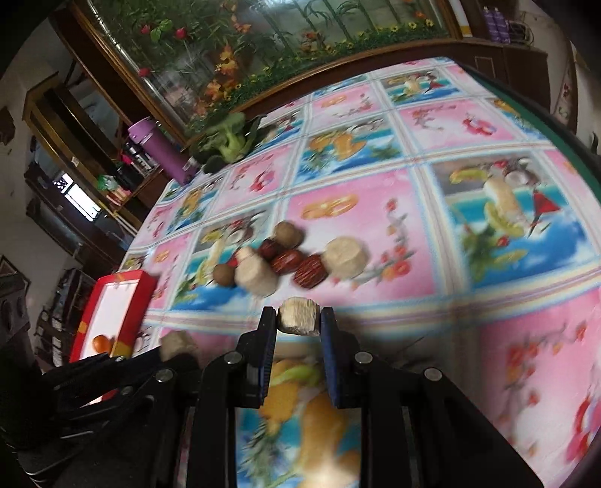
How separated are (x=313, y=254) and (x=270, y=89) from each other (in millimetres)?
1190

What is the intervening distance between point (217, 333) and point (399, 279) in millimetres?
145

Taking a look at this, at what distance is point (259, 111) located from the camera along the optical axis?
1.044 m

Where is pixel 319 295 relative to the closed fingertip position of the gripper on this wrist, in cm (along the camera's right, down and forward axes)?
(1.3, -0.8, 2.3)

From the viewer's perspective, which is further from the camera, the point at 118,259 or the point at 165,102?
the point at 118,259

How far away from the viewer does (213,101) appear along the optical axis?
3.444 ft

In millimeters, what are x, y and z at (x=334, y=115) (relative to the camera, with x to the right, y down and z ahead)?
(59, -227, 327)

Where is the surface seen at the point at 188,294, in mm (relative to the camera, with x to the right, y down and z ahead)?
(-119, 45, 229)

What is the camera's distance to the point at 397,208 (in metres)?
0.162

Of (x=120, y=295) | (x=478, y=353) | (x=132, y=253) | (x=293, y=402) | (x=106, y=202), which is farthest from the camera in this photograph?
(x=106, y=202)

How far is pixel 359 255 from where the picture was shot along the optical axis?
0.142 metres

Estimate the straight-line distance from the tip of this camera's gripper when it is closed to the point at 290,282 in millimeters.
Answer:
45

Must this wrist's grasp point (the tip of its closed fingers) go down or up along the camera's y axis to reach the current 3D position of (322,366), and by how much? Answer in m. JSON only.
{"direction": "down", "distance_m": 0.029}

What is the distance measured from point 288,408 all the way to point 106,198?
7.344 feet

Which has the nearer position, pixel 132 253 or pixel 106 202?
pixel 132 253

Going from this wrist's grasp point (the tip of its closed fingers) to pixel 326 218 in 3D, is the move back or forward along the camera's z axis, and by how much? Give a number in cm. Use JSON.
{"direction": "forward", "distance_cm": 6.3}

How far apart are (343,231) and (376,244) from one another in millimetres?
31

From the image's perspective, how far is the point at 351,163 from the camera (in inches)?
8.75

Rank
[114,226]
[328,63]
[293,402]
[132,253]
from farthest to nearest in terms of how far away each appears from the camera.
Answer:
1. [114,226]
2. [328,63]
3. [132,253]
4. [293,402]

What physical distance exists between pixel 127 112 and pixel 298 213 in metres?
1.673

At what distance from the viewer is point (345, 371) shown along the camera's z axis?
6.4 centimetres

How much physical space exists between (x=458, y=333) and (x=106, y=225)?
461.8 centimetres

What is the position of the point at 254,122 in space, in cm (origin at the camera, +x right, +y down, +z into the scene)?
(-8.1, -24.3, 37.6)

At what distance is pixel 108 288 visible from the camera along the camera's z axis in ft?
1.223

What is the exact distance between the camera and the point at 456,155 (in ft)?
0.527

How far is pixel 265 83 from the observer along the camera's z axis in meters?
0.976

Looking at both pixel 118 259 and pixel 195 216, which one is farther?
pixel 118 259
